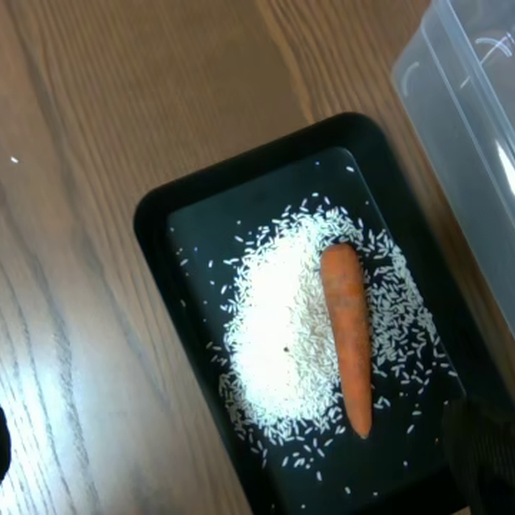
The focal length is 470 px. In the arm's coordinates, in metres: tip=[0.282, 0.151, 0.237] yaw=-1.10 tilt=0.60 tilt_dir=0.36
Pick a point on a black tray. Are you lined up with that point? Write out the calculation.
Black tray: pixel (225, 200)
Spot straight below the gripper: (197, 352)
Gap right in the image ≈ 0.020 m
Gap up in the image ≈ 0.113 m
Image right, in the arm's axes = (cos(yaw), sin(yaw)) = (cos(-1.10), sin(-1.10)) = (0.454, -0.891)
Image up, in the arm's axes = (-sin(yaw), cos(yaw)) = (0.891, 0.454)
Move = gap right × image right + gap up × image up = 0.020 × (0.454, -0.891) + 0.113 × (0.891, 0.454) = (0.110, 0.033) m
New position = tip + move = (0.282, 0.151) + (0.110, 0.033) = (0.392, 0.184) m
Distance to move = √(0.110² + 0.033²) = 0.115 m
Lined up (within 0.02 m)? 0.115 ≥ 0.02, so no
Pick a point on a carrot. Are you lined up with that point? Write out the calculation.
Carrot: pixel (342, 273)
Spot straight below the gripper: (197, 352)
Gap right in the image ≈ 0.101 m
Gap up in the image ≈ 0.056 m
Image right, in the arm's axes = (cos(yaw), sin(yaw)) = (cos(-1.10), sin(-1.10)) = (0.454, -0.891)
Image up, in the arm's axes = (-sin(yaw), cos(yaw)) = (0.891, 0.454)
Move = gap right × image right + gap up × image up = 0.101 × (0.454, -0.891) + 0.056 × (0.891, 0.454) = (0.096, -0.065) m
New position = tip + move = (0.282, 0.151) + (0.096, -0.065) = (0.378, 0.086) m
Distance to move = √(0.096² + (-0.065)²) = 0.116 m
Lined up (within 0.02 m)? 0.116 ≥ 0.02, so no
